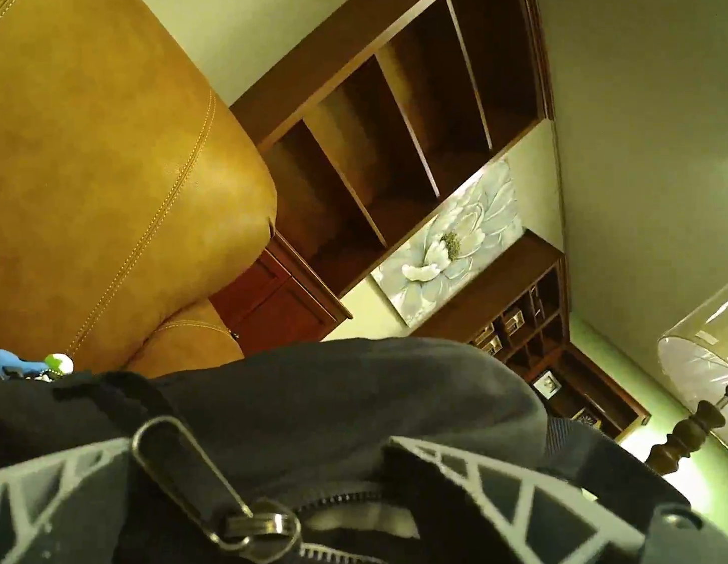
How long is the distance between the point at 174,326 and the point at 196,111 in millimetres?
314

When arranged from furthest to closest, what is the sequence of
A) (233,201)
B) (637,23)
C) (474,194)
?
(474,194) → (637,23) → (233,201)

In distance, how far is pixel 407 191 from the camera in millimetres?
2358

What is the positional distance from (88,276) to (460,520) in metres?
0.558

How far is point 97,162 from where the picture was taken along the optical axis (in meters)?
0.509

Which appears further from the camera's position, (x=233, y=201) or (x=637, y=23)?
(x=637, y=23)

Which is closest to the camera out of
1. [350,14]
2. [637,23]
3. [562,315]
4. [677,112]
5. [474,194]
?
[350,14]

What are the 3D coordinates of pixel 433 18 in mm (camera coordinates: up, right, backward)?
(959, 271, -1793)

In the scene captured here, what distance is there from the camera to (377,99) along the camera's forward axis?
1.933m

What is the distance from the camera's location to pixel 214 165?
668mm

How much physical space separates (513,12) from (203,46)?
3.813 feet

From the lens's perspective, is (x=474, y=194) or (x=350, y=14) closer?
(x=350, y=14)

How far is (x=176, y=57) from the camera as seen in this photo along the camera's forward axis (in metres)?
0.613

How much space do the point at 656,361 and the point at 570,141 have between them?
2155 mm

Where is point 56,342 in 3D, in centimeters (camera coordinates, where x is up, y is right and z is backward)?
(-7.0, -36.4, -52.2)

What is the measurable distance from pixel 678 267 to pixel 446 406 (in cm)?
330.8

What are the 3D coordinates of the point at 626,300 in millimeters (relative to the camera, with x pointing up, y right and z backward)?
(-123, 1947, -3726)

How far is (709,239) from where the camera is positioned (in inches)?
99.29

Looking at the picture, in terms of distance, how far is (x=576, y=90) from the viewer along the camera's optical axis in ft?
8.368

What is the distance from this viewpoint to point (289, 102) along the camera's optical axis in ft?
5.197

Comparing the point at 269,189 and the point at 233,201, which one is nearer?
the point at 233,201

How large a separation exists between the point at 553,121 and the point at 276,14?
187.8cm

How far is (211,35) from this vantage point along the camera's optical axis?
153.8 cm
